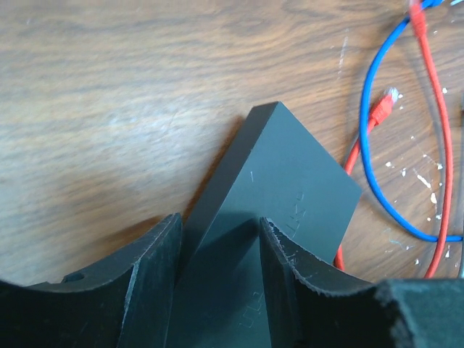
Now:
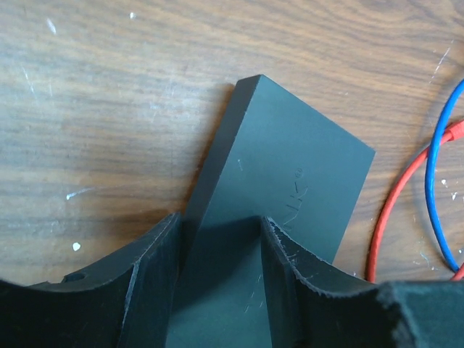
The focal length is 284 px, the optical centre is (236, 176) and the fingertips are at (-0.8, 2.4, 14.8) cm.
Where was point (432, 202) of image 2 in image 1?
[378, 191]
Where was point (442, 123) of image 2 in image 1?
[364, 111]
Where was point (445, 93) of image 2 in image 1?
[358, 82]
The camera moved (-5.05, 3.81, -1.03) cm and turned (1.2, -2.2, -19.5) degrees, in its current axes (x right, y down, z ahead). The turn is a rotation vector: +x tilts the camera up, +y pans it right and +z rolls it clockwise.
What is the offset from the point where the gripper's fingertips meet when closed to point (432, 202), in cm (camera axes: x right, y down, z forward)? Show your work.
In image 1: (378, 191)
Lens distortion: small
Without the rotation = (378, 191) rotated by (-1.2, 2.2, 19.5) degrees = (378, 247)
Shift in x = 378 − 432 = -54 px
Pixels from centre = 378 − 236 = 142 px
Depth = (focal length × move right − pixels from centre × move ahead) ÷ shift = (284 × (-5.05) − 142 × (-1.03)) ÷ (-54) = (-1434.2 − (-146.26)) ÷ (-54) = -1287.94 ÷ (-54) = 23.9 cm
Right of the camera ≈ 16.7 cm
Down from the camera ≈ 2.2 cm
Offset = (right, down, depth) − fingertips = (16.7, 2.2, 23.9) − (-0.8, 2.4, 14.8) = (17.5, -0.2, 9.1) cm
Between the fingers? no
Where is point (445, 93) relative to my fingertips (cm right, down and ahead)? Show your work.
In image 1: (358, 82)
Lens distortion: small
Without the rotation = (358, 82) rotated by (-1.2, 2.2, 19.5) degrees = (394, 135)
Shift in x = 394 − 445 = -51 px
Pixels from centre = 394 − 236 = 158 px
Depth = (focal length × move right − pixels from centre × move ahead) ÷ shift = (284 × (-5.05) − 158 × (-1.03)) ÷ (-51) = (-1434.2 − (-162.74)) ÷ (-51) = -1271.46 ÷ (-51) = 24.9 cm
Right of the camera ≈ 18.6 cm
Down from the camera ≈ -7.3 cm
Offset = (right, down, depth) − fingertips = (18.6, -7.3, 24.9) − (-0.8, 2.4, 14.8) = (19.4, -9.7, 10.1) cm
Between the fingers? no
